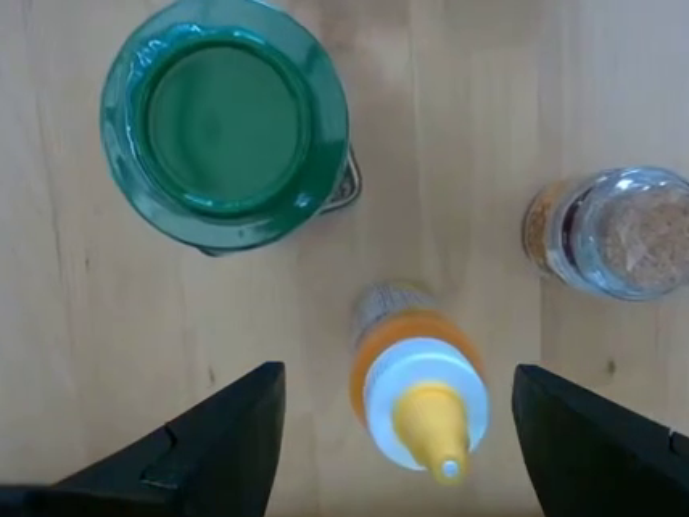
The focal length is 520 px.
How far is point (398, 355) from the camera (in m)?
0.115
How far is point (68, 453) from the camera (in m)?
0.214
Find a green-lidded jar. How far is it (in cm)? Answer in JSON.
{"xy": [224, 105], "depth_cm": 9.1}
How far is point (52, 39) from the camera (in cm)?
19.1
